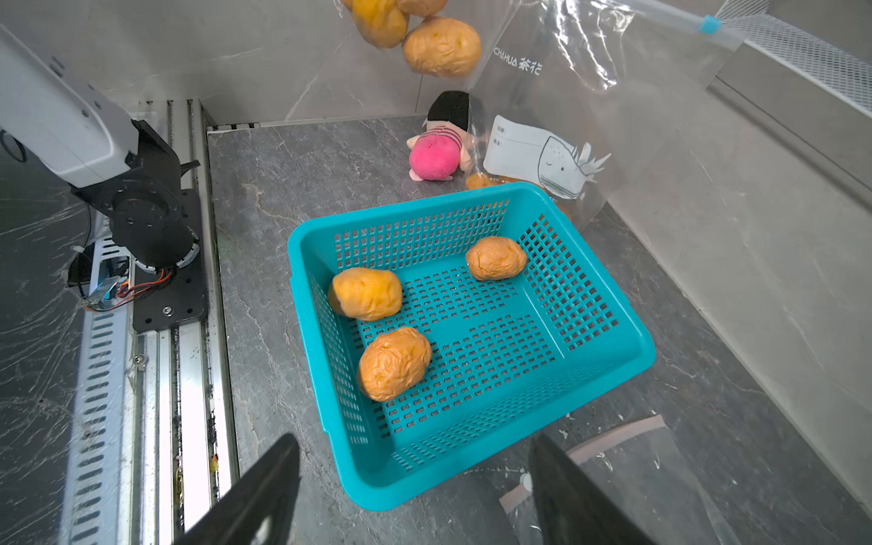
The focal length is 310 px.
In a largest-first ranking, would it be wrong to place the basket @ (537, 339) behind the potato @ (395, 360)? Answer: yes
Would you advise leaving a bigger empty area for the potato than for the basket @ (537, 339) on a desk? Answer: no
Suppose you tipped the photo onto its side so its top edge faced right. Which of the plush doll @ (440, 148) or the potato would sit nearer the right edge? Answer: the plush doll
Sorting items by how far they are from the camera, closest first, does the potato come after the plush doll? Answer: no
Switching sharp focus from the potato to the plush doll, should the focus distance move farther or nearer? Answer: farther
To crop the plush doll out of the photo while keeping the potato, which edge should you trim from: bottom or top? Answer: top
